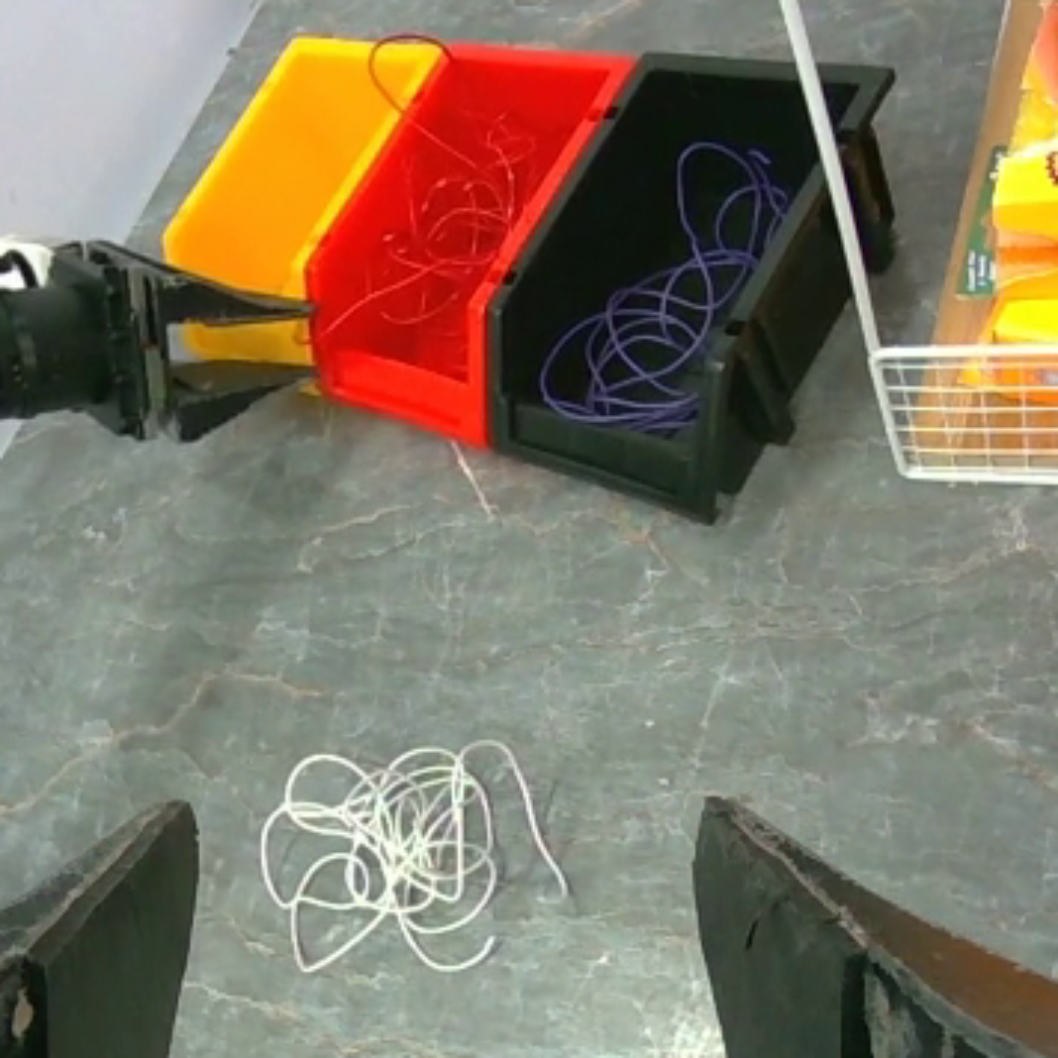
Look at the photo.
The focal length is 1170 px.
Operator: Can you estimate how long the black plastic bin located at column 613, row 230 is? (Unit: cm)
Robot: Best guess, 18.3 cm.
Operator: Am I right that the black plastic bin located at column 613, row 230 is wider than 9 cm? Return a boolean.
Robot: True
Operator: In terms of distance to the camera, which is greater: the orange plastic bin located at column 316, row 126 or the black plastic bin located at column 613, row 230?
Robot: The orange plastic bin is more distant.
